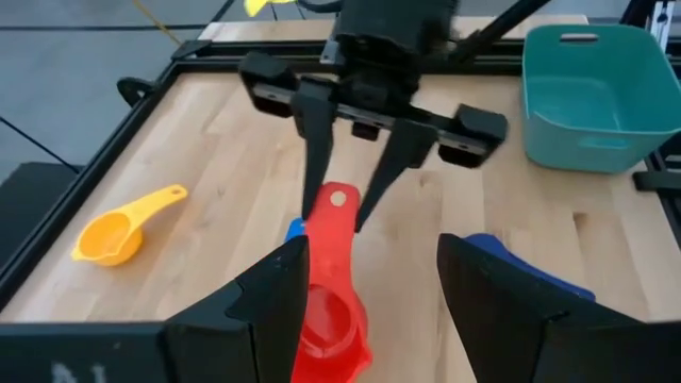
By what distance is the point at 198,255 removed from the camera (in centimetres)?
40.8

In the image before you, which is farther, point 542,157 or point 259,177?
point 259,177

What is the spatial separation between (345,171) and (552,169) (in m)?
0.255

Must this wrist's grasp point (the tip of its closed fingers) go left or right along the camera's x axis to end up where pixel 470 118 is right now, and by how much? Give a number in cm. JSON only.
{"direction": "right", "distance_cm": 6.9}

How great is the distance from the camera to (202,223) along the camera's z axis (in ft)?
1.428

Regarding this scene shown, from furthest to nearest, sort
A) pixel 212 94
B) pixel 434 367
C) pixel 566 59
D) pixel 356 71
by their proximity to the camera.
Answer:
pixel 212 94 → pixel 566 59 → pixel 434 367 → pixel 356 71

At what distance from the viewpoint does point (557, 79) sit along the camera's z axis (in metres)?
0.496

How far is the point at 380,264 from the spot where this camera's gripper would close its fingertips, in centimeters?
27.1

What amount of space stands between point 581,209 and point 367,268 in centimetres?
24.7

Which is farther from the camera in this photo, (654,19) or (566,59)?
(566,59)

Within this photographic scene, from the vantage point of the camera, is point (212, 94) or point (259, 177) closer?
point (259, 177)

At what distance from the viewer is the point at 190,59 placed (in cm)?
64.2

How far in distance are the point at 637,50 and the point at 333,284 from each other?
494 millimetres

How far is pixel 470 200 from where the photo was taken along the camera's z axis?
0.405 meters

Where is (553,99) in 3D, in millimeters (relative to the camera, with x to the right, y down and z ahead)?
(297, -134, 481)

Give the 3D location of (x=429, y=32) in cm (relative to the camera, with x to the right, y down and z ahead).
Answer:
(4.6, -8.6, 18.2)

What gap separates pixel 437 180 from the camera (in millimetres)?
428

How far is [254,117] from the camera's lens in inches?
21.46

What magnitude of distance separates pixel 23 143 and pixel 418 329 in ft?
8.458

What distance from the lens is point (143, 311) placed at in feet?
1.228

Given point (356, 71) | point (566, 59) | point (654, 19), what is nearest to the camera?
point (356, 71)

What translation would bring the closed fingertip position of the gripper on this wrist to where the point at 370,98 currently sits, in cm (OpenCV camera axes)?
(0.8, -8.2, 11.7)

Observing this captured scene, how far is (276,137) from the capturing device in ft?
1.676

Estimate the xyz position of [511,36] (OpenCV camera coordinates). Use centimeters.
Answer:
(27.9, -26.2, 56.7)

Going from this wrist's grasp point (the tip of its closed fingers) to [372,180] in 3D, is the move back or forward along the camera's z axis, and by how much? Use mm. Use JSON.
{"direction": "forward", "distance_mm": 111}

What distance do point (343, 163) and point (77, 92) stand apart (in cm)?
254.5

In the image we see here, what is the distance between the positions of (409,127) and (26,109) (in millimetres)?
2900
